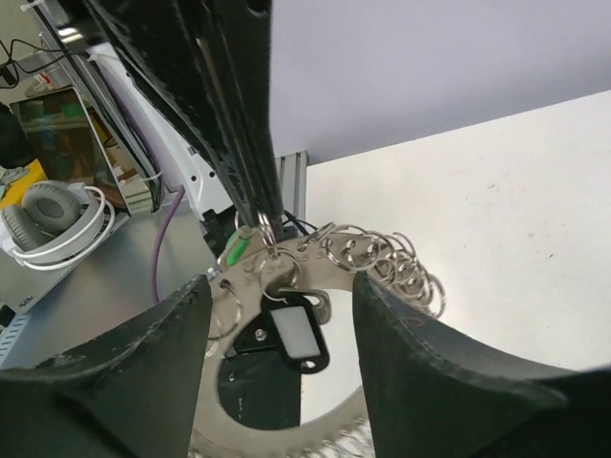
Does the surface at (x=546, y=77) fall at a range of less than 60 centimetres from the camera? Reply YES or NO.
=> NO
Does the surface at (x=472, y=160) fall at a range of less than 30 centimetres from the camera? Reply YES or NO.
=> NO
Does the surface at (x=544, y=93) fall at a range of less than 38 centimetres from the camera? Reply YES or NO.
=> NO
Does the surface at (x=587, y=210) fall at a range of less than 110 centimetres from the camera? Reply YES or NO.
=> YES
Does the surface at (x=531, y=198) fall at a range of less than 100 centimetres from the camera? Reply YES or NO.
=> YES
